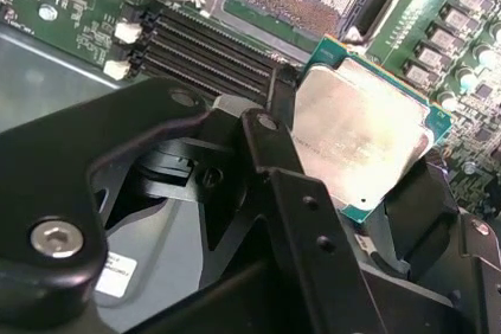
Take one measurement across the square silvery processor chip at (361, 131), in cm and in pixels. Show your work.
Physical size ≈ 4.5 cm
Opposite edges: (304, 76), (405, 173)
Size in pixels = √((405 - 304)² + (173 - 76)²) = 140 px
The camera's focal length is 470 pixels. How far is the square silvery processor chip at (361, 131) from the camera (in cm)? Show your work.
Distance = focal length · physical size / size in pixels = 470 · 4.5 / 140 = 15.1 cm
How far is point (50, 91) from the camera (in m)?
0.210
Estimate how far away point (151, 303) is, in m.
0.159
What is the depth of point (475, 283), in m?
0.097
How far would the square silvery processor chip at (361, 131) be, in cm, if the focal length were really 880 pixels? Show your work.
Distance = focal length · physical size / size in pixels = 880 · 4.5 / 140 = 28.3 cm
